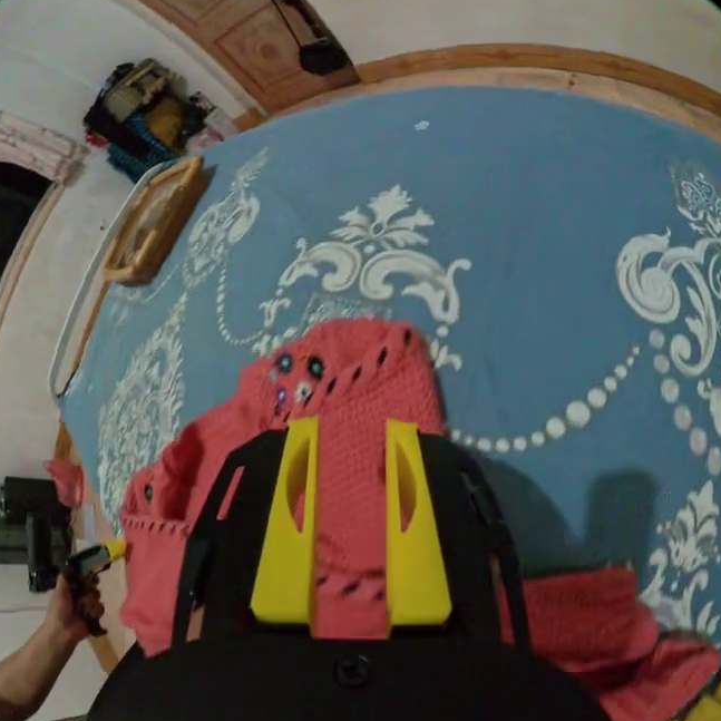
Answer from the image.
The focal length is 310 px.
camera to the spot at pixel 197,335 distance pls
Answer:
44.5 cm
camera to the spot at pixel 385,362 distance pls
Answer:
24.7 cm
camera to the spot at pixel 254,400 distance pls
Answer:
31.9 cm
camera to the spot at pixel 436,223 distance pls
Answer:
31.3 cm
camera to the spot at pixel 495,211 distance pls
Answer:
28.9 cm
